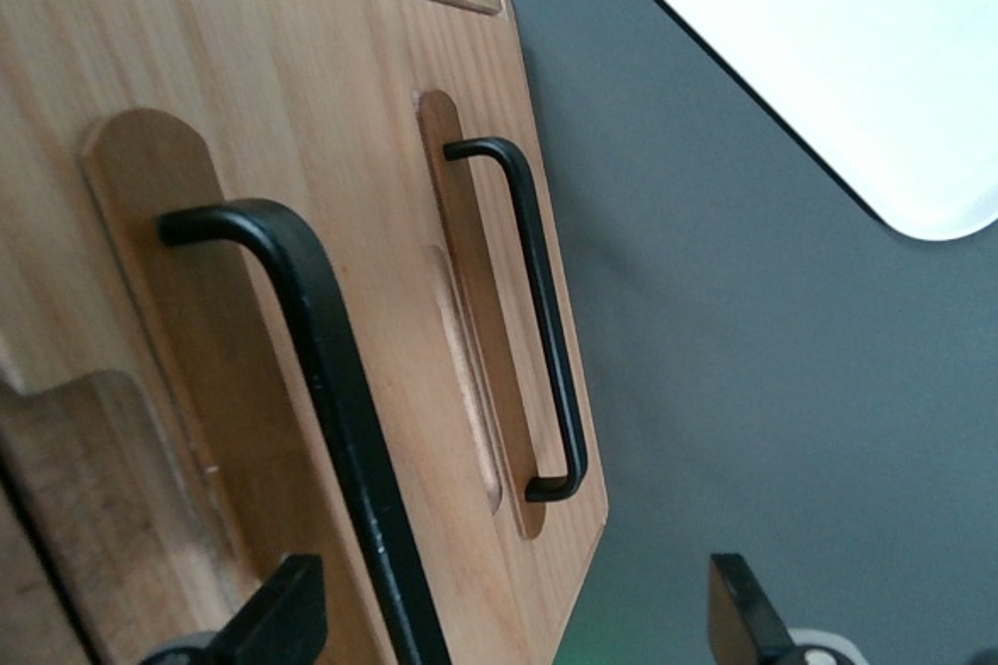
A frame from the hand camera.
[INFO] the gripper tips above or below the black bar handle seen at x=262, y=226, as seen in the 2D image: Below.
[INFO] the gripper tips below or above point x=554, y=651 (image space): Above.
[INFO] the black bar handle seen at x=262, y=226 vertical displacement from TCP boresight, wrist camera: Up: 8 cm.
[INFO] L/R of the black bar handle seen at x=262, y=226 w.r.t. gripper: Left.
